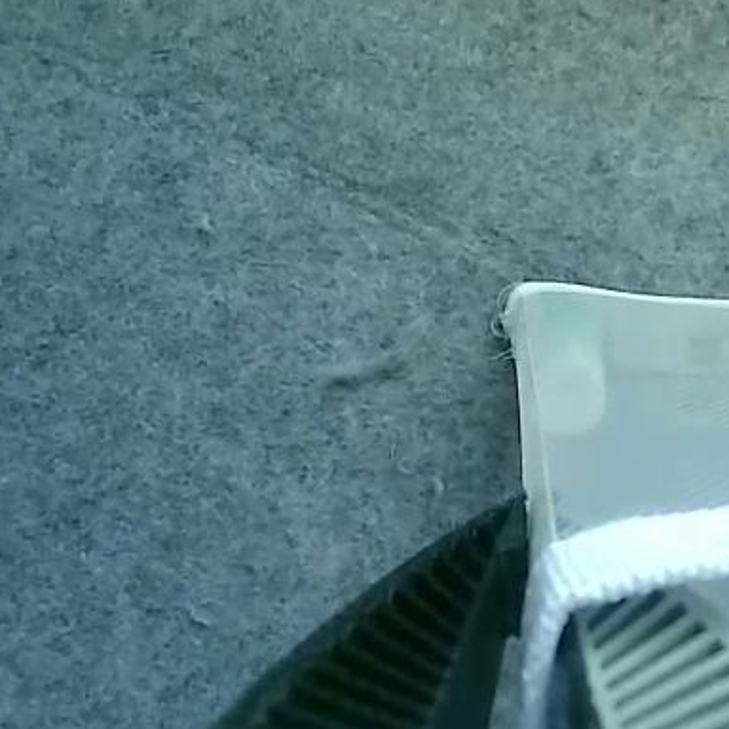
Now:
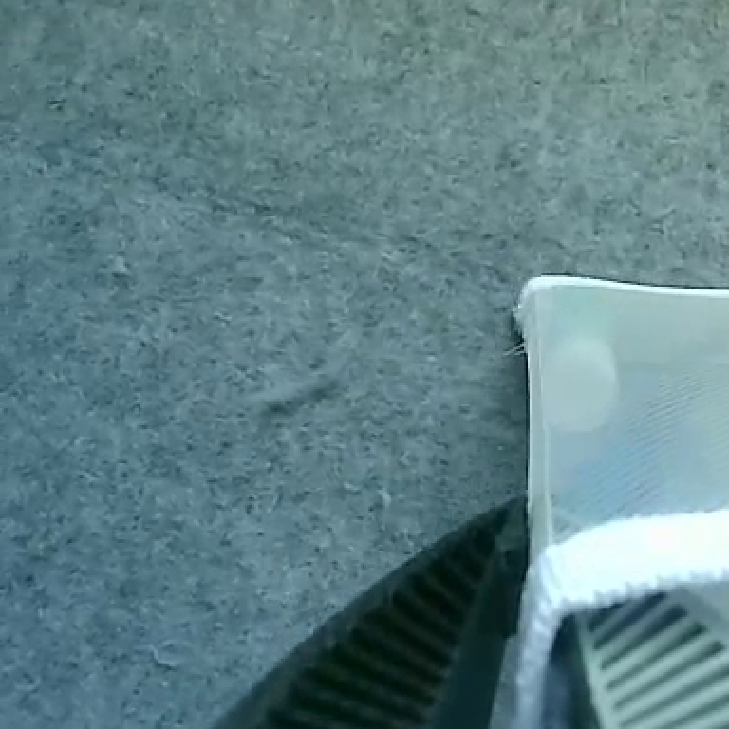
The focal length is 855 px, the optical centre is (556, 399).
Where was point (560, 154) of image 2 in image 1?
[652, 167]
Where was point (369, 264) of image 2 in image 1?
[449, 252]
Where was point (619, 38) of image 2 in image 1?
[725, 60]
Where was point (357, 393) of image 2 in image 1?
[422, 378]
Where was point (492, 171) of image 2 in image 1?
[583, 175]
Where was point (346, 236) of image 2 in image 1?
[431, 221]
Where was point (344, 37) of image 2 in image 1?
[454, 23]
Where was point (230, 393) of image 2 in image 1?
[297, 362]
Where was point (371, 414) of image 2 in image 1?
[432, 400]
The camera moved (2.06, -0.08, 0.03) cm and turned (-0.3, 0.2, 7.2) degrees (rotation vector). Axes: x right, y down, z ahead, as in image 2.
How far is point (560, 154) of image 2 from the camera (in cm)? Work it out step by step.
Same point in image 1: (652, 167)
Lens distortion: small
With the camera's turn undone = (652, 167) rotated by (0.3, -0.2, -7.2) degrees = (619, 152)
Parallax in x = 619 - 560 = 59 px
Pixels from centre = 619 - 556 = 63 px
Depth = (focal length · move right - pixels from centre · move ahead) / parallax = (855 · 2.06 - 63 · 0.03) / 59 = (1761.3 - 1.89) / 59 = 1759.41 / 59 = 29.8 cm
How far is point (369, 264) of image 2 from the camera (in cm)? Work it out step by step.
Same point in image 1: (449, 252)
Lens distortion: small
With the camera's turn undone = (449, 252) rotated by (0.3, -0.2, -7.2) degrees = (428, 262)
Parallax in x = 428 - 369 = 59 px
Pixels from centre = 428 - 556 = -128 px
Depth = (focal length · move right - pixels from centre · move ahead) / parallax = (855 · 2.06 - (-128) · 0.03) / 59 = (1761.3 - (-3.84)) / 59 = 1765.14 / 59 = 29.9 cm
